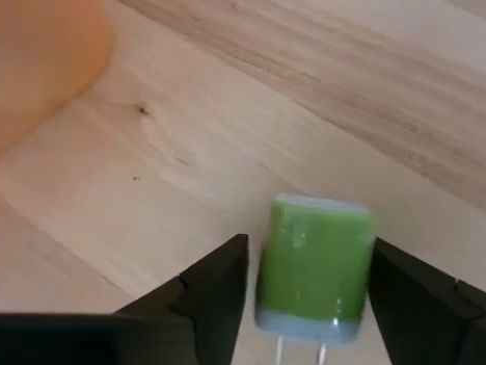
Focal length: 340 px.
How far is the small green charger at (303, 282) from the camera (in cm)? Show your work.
Real size ~ 2.9 cm
Edge pixels: (257, 275), (366, 293)
Apparent size = sqrt((366 - 257)**2 + (293 - 275)**2) = 110 px
Distance from the camera = focal length * real size / apparent size = 340 * 2.9 / 110 = 9.0 cm
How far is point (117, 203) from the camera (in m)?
0.125
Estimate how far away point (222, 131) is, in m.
0.113
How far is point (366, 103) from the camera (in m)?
0.101
